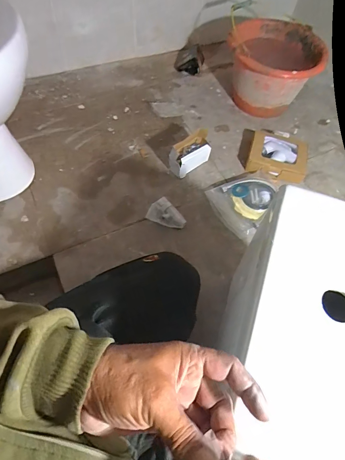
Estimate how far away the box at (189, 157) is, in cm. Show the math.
Edge pixels: (169, 169), (208, 142)
Actual size: about 13.1 cm
Size in the image = sqrt((208 - 169)^2 + (169 - 142)^2) = 47 px
Focal length: about 320 px
Depth = focal length * actual size / size in the image = 320 * 13.1 / 47 = 89.2 cm
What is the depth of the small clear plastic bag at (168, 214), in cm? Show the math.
Edge pixels: (150, 206), (185, 223)
Actual size: about 10.0 cm
Size in the image = sqrt((185 - 150)^2 + (223 - 206)^2) = 39 px
Depth = focal length * actual size / size in the image = 320 * 10.0 / 39 = 82.1 cm
